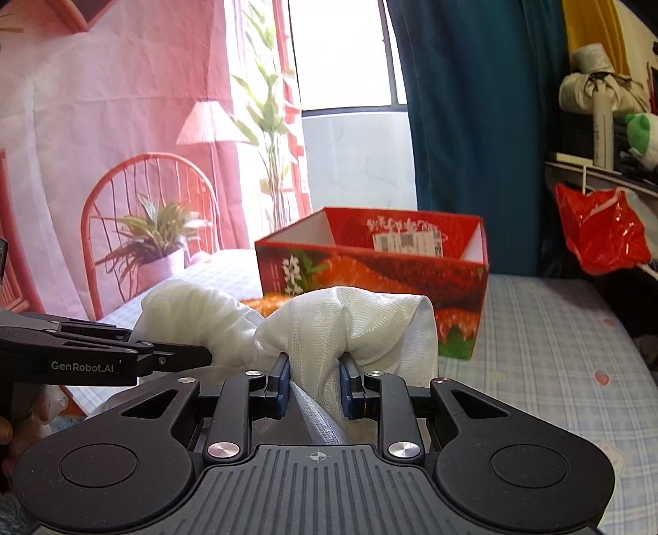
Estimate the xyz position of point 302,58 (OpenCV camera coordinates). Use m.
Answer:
(-0.096, -1.729, 1.843)

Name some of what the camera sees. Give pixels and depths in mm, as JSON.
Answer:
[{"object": "teal curtain", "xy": [472, 123], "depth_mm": 475}, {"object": "red strawberry box", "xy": [369, 266], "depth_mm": 355}]

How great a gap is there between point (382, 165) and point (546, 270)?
1.718 meters

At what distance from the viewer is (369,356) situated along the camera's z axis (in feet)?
0.458

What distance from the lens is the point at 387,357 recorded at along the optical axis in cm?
14.2

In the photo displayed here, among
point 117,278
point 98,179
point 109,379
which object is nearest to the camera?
point 109,379

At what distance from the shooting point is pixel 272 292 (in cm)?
45.1

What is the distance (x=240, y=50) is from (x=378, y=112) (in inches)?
55.69

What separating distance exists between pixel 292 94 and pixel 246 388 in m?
1.222

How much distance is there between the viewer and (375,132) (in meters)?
1.938

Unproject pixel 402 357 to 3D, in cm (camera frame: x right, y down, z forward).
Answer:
(4.2, 3.3, 14.2)

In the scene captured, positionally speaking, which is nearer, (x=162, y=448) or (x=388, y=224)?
(x=162, y=448)

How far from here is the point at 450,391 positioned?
7.9 cm

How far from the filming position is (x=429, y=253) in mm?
532

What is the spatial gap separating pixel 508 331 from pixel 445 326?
0.138 m

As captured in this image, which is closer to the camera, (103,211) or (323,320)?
(323,320)

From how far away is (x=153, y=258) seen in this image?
2.179ft

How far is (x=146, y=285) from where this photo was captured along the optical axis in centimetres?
65.7
